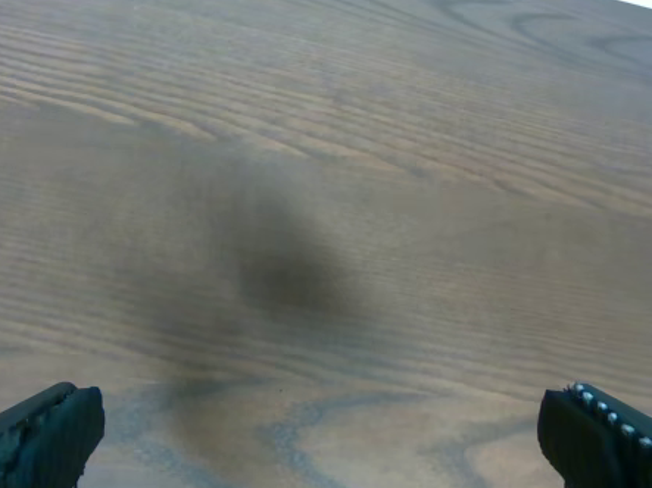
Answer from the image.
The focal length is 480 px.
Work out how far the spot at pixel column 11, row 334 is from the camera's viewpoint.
0.287 m
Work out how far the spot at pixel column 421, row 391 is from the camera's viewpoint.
0.319 m
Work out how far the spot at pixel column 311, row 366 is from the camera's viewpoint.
0.313 m
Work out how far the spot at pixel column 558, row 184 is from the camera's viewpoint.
0.435 m
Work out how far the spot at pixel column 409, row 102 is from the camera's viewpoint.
0.447 m
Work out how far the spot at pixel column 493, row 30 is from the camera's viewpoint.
0.527 m
